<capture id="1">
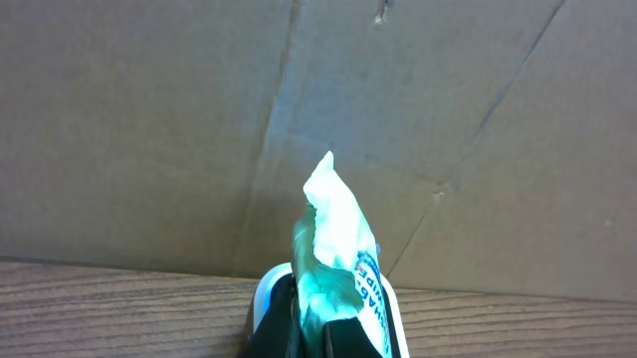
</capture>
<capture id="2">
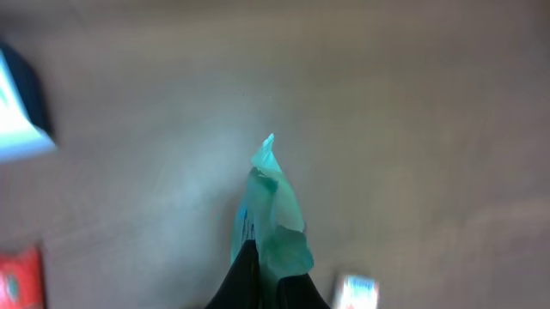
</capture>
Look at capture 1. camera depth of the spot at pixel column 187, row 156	0.211 m
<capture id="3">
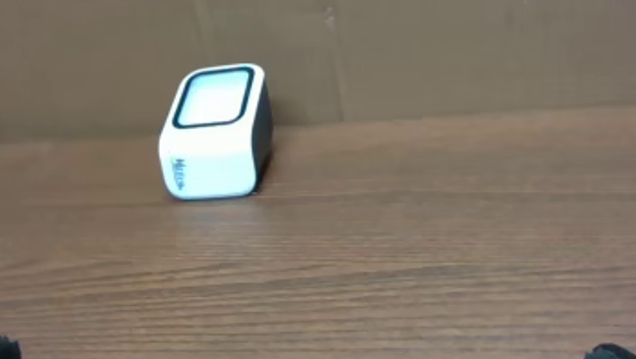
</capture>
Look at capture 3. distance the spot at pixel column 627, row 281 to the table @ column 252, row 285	0.240 m
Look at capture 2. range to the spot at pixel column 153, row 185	0.363 m
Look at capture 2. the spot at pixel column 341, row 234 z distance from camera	0.391 m
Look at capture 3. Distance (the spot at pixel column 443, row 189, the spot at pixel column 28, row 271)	0.349 m
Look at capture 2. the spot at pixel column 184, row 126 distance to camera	0.385 m
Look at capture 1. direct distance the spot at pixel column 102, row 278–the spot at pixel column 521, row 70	0.325 m
